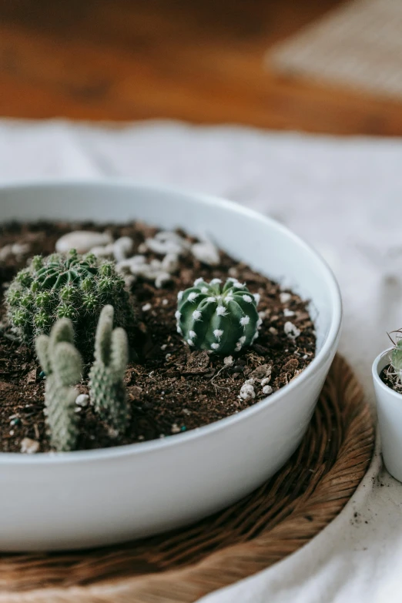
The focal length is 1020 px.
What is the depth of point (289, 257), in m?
0.534
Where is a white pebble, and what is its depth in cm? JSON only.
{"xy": [82, 241], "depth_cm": 57.3}
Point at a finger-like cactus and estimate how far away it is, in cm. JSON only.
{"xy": [60, 383], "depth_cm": 39.6}
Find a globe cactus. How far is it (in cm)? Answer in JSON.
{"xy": [66, 296], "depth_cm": 46.1}
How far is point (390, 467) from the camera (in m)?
0.463
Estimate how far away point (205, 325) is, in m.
0.472
